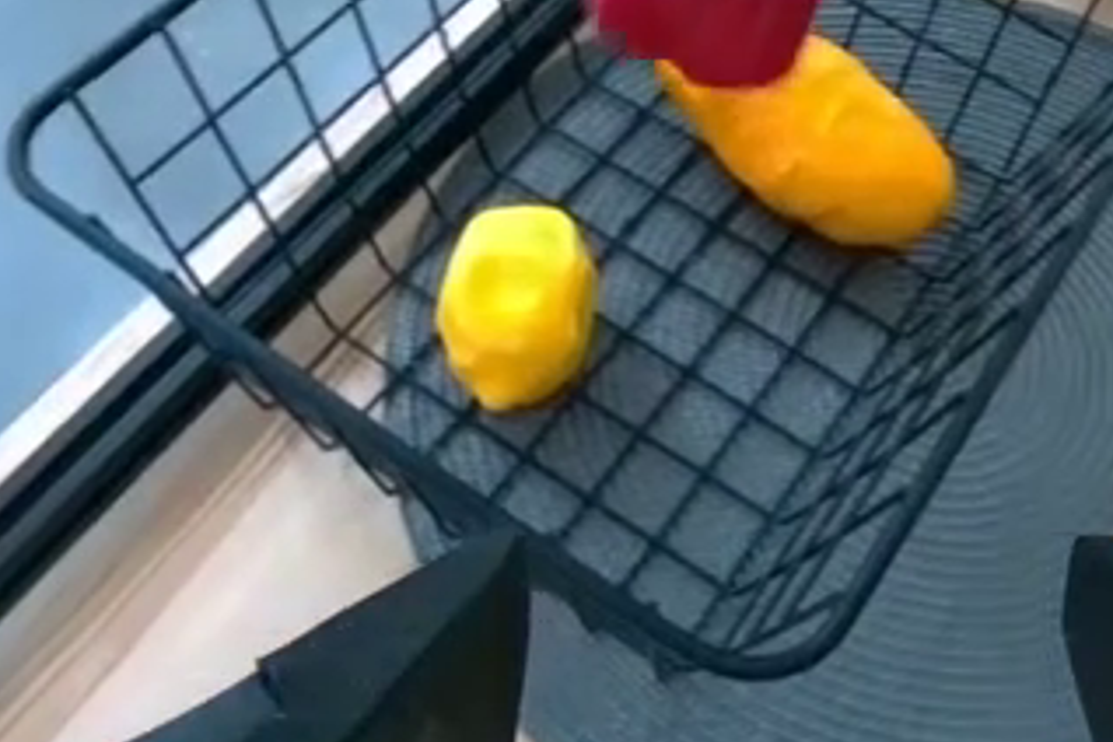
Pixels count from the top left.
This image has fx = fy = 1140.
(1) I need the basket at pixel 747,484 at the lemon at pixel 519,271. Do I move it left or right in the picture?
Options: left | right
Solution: left
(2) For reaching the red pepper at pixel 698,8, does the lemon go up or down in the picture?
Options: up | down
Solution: up
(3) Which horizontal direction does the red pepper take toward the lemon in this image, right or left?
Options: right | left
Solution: left
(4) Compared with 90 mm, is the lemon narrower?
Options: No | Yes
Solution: Yes
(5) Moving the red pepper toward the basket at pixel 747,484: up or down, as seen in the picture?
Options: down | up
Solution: down
